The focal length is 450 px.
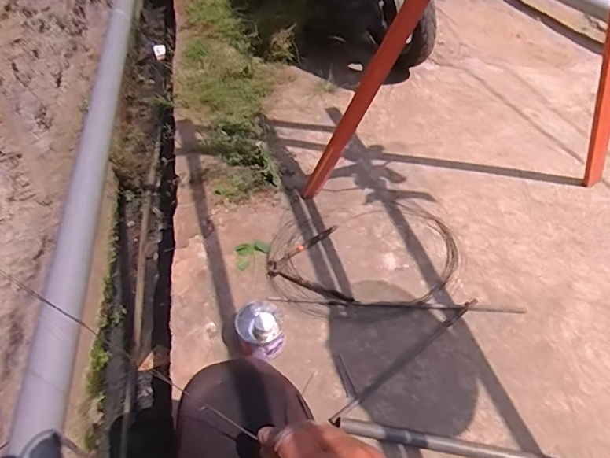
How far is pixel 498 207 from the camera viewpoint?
3.927ft

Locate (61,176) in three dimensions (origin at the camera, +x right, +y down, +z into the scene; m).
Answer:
(-0.667, -0.143, 1.239)

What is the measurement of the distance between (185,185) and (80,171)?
30.5 cm

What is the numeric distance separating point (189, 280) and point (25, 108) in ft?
1.843

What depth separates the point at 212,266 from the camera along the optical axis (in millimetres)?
1096

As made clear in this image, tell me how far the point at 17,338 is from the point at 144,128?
1022 mm

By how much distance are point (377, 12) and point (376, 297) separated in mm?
1034

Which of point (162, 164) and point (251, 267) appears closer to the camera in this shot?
point (251, 267)

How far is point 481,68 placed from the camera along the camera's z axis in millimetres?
1705

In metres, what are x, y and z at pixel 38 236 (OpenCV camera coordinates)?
(-0.620, 0.017, 1.053)

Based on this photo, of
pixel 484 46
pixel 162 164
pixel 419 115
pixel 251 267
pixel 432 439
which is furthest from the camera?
pixel 484 46

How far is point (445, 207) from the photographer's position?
1204 mm

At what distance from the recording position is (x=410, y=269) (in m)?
1.093

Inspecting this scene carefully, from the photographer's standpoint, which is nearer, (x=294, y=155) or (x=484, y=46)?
(x=294, y=155)

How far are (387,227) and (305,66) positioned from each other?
775 millimetres

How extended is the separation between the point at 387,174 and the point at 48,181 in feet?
2.957

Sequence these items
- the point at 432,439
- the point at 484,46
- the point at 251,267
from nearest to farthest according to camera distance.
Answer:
the point at 432,439, the point at 251,267, the point at 484,46

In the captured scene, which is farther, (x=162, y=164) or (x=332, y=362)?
(x=162, y=164)

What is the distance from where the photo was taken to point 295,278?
3.508 ft

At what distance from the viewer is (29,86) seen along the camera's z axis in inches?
43.47

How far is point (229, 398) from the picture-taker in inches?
17.12

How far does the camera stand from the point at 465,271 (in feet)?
3.542

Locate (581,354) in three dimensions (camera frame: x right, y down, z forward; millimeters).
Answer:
(579, 263, 947)
